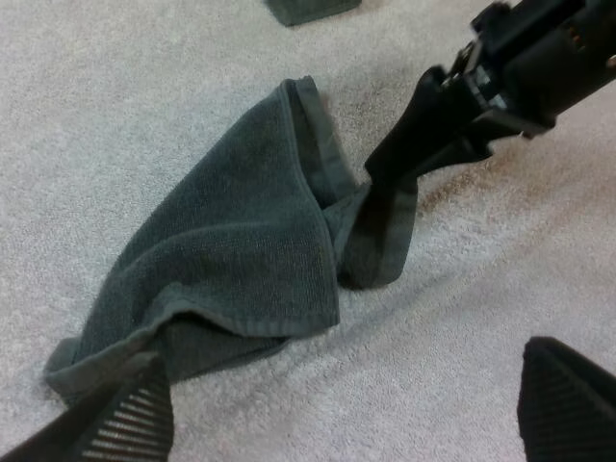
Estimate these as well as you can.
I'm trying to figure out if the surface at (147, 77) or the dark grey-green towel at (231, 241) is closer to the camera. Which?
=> It's the dark grey-green towel at (231, 241).
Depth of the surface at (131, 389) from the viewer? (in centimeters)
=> The camera is 8.5 centimeters from the surface at (131, 389).
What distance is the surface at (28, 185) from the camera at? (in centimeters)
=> Somewhere near 39.0 centimeters.
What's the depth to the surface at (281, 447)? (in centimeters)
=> The depth is 34.2 centimeters.
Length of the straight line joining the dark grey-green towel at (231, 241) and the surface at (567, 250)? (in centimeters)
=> They're about 26.8 centimeters apart.
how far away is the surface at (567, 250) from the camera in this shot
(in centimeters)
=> Looks like 46.3 centimeters.
